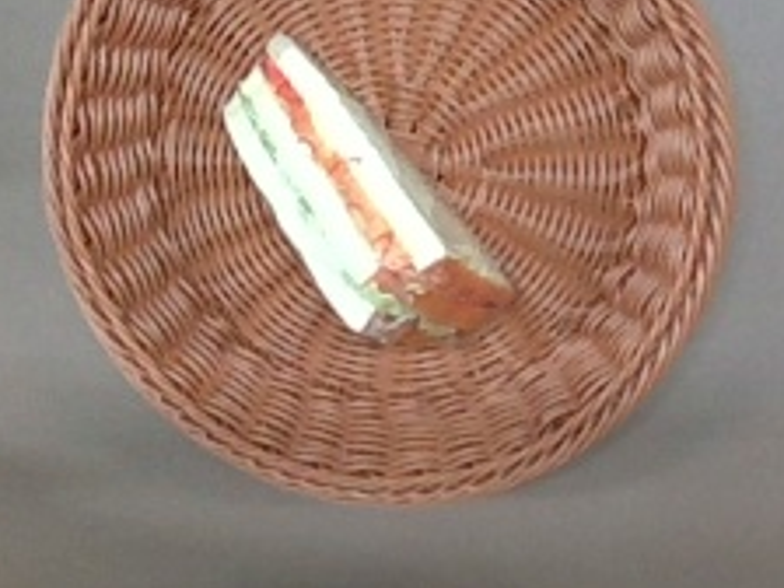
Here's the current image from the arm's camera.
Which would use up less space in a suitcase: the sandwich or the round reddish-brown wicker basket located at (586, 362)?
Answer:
the sandwich
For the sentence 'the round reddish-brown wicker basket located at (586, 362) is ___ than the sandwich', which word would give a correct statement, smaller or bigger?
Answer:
bigger
